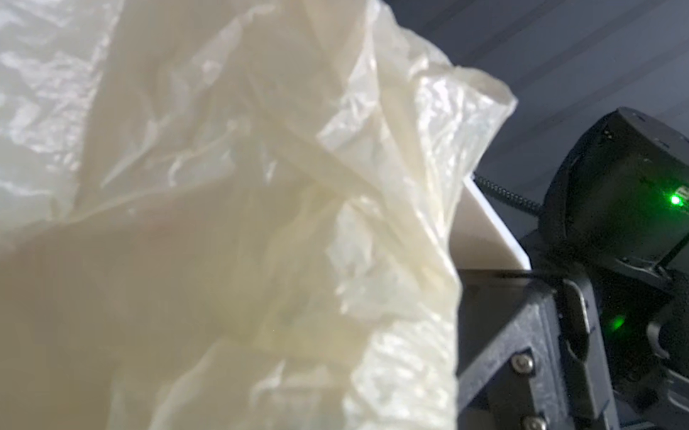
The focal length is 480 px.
Who's farther from the camera here, point column 519, row 69 or point column 631, row 213?
(a) point column 519, row 69 (b) point column 631, row 213
a
Depth reading at point column 615, row 125?
(a) 23 centimeters (b) 11 centimeters
a
Give me the range from the camera to point column 593, row 201.
(a) 11 centimeters (b) 23 centimeters
b
how far apart point column 634, row 186 and point column 510, row 53
(a) 39 centimeters (b) 10 centimeters (c) 19 centimeters (d) 78 centimeters
a
the camera and point column 634, row 186 more than 40 centimeters apart?
(a) Yes (b) No
b
how far between point column 585, row 155 and point column 615, row 125
(a) 3 centimeters (b) 2 centimeters (c) 7 centimeters
b
